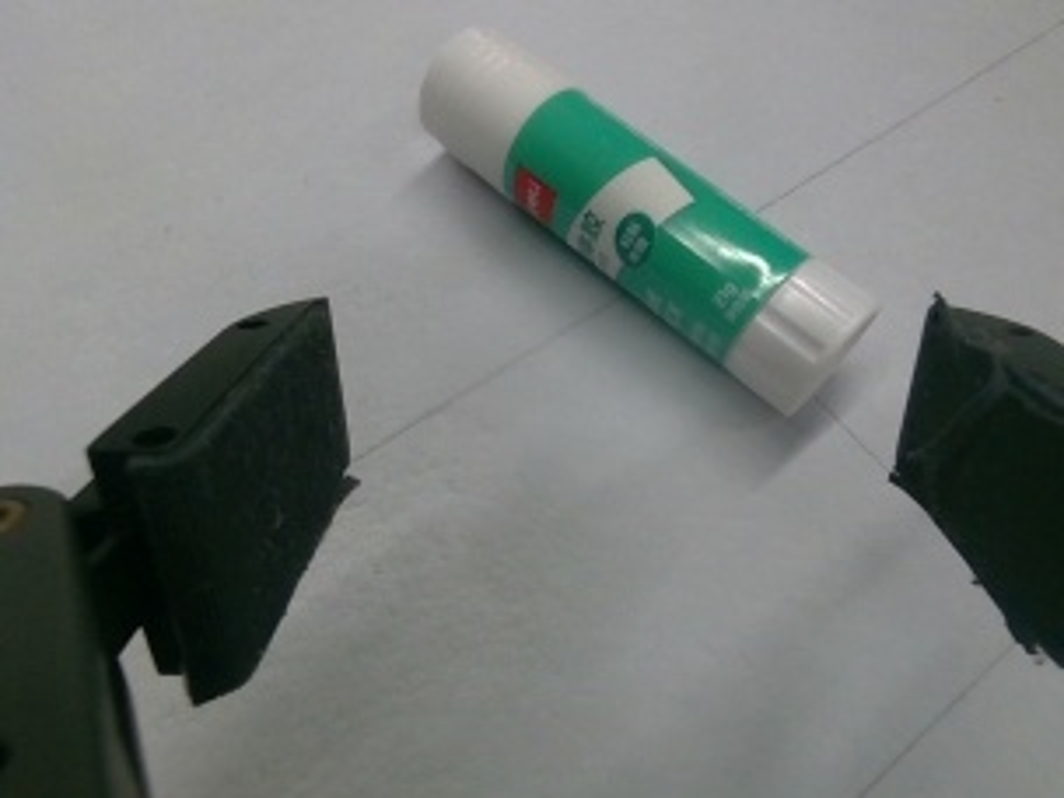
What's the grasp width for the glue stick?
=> about 2.3 centimeters
